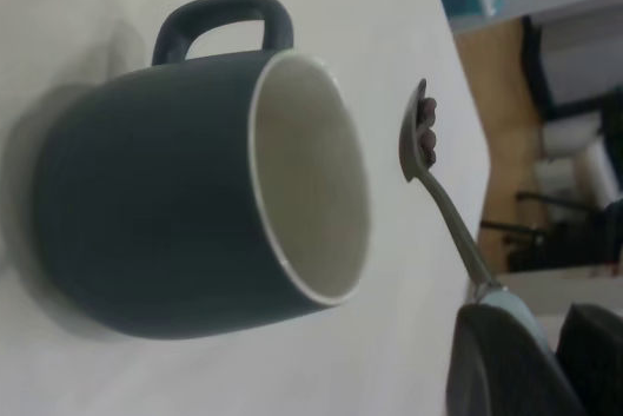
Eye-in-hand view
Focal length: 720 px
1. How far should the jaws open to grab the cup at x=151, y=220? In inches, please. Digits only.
4.4
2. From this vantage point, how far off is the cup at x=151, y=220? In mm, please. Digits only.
202
